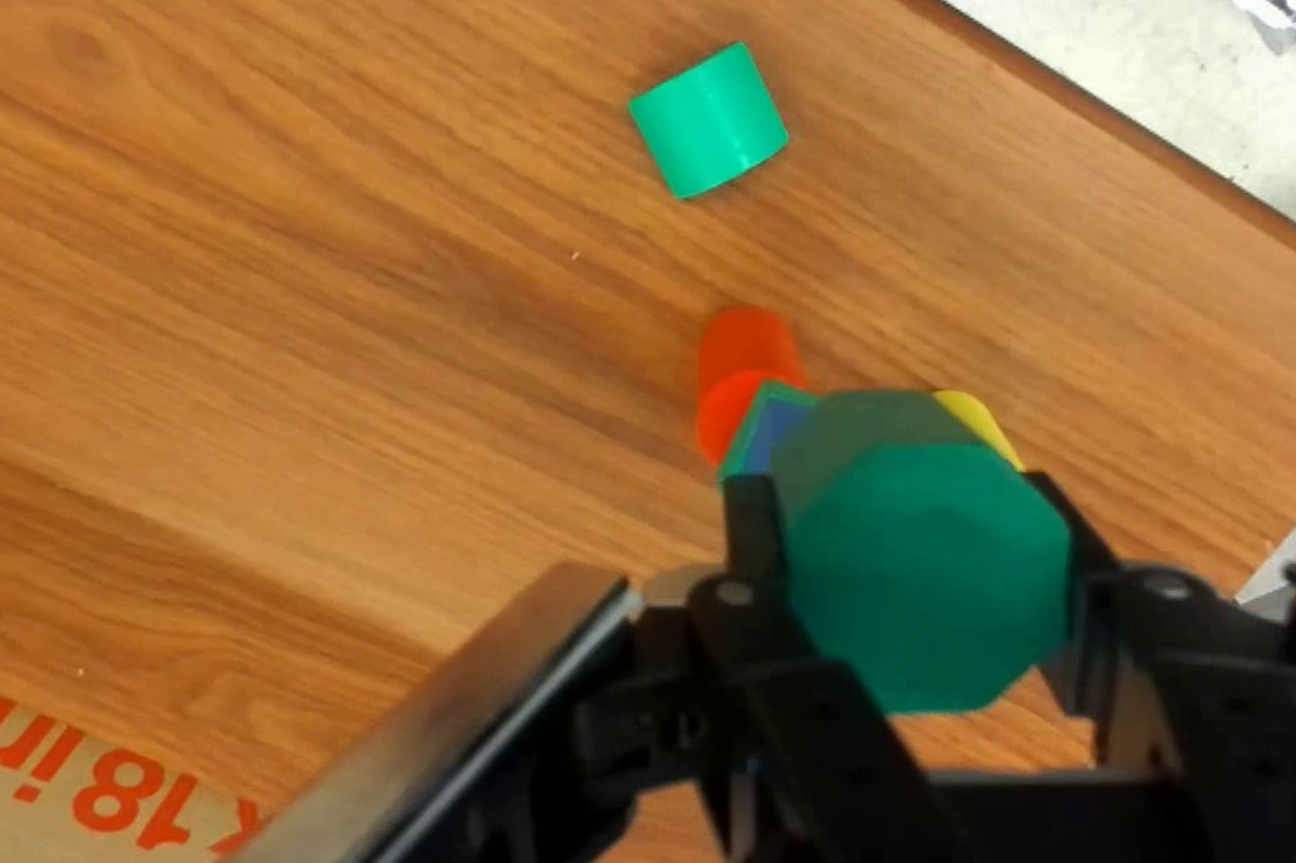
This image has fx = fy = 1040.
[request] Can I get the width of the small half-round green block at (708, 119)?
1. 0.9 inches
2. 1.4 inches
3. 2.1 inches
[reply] 2.
